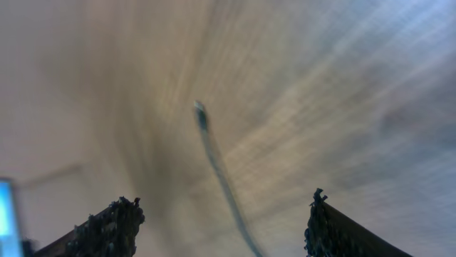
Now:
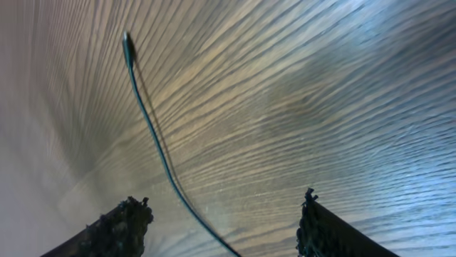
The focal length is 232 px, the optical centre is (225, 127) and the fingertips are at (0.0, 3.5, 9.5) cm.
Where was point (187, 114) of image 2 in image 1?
[256, 170]
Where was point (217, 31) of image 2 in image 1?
[281, 99]
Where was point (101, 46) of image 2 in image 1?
[173, 112]
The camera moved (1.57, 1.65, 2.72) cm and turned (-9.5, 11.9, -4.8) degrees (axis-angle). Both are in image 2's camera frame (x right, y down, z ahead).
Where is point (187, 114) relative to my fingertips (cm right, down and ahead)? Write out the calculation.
Same point in image 1: (256, 170)
Lens distortion: small
Corrected for the turn = (256, 170) rotated by (9.5, -11.9, 4.8) degrees = (205, 131)
Parallax in x = 205 - 187 = 18 px
Pixels from centre = 205 - 225 = -20 px
Depth = (focal length * move right - pixels from centre * move ahead) / parallax = (232 * 1.57 - (-20) * 2.72) / 18 = (364.24 - (-54.4)) / 18 = 418.64 / 18 = 23.3 cm
Right of the camera = (x - centre x) * depth / focal length = (187 - 225) * 23.3 / 232 = -3.8 cm
Down from the camera = (y - centre y) * depth / focal length = (114 - 127) * 23.3 / 232 = -1.3 cm
From the fingertips = (right, down, depth) - fingertips = (-3.8, -1.3, 23.3) - (0.0, 3.5, 9.5) = (-3.8, -4.8, 13.8) cm
Would closing now pinch that exact spot? no
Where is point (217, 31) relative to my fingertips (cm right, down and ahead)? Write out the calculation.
Same point in image 1: (281, 99)
Lens distortion: small
Corrected for the turn = (281, 99) rotated by (9.5, -11.9, 4.8) degrees = (236, 63)
Parallax in y = 63 - 31 = 32 px
Pixels from centre = 63 - 127 = -64 px
Depth = (focal length * move down - pixels from centre * move ahead) / parallax = (232 * 1.65 - (-64) * 2.72) / 32 = (382.8 - (-174.08)) / 32 = 556.88 / 32 = 17.4 cm
Right of the camera = (x - centre x) * depth / focal length = (217 - 225) * 17.4 / 232 = -0.6 cm
Down from the camera = (y - centre y) * depth / focal length = (31 - 127) * 17.4 / 232 = -7.2 cm
From the fingertips = (right, down, depth) - fingertips = (-0.6, -7.2, 17.4) - (0.0, 3.5, 9.5) = (-0.6, -10.7, 7.9) cm
Would closing now pinch that exact spot? no
